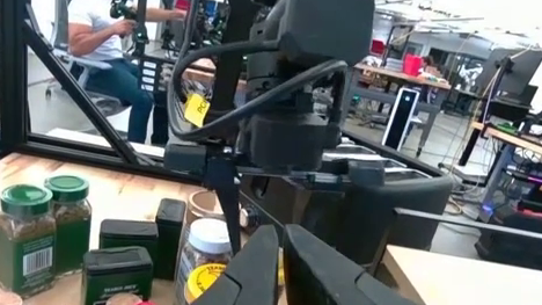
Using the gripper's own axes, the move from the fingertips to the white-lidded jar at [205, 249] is 46 millimetres left, 136 millimetres down and 227 millimetres forward.
